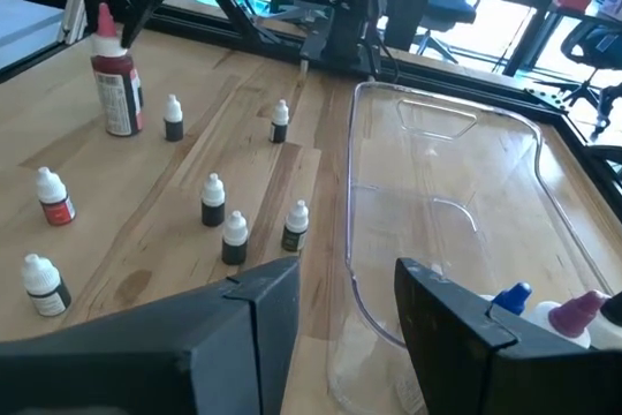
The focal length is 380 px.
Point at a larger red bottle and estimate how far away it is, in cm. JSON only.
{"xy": [116, 75], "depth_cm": 33.8}
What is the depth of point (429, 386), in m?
0.083
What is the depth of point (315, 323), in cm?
26.9
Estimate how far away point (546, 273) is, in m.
0.352
